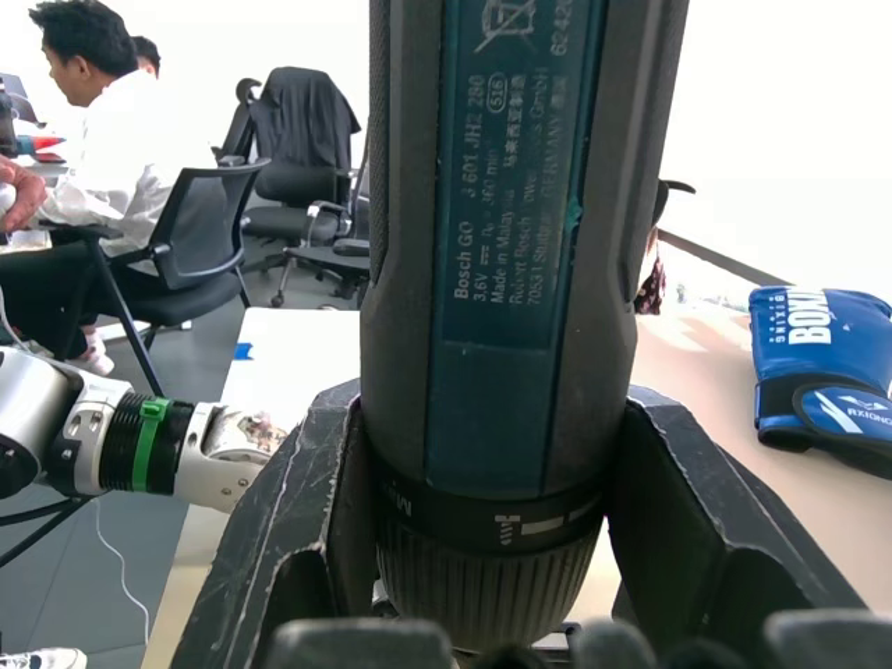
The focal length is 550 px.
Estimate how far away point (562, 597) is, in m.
0.08
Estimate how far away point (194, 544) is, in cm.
33.9
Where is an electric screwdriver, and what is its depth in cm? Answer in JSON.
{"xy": [512, 205], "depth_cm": 5.8}
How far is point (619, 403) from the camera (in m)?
0.07
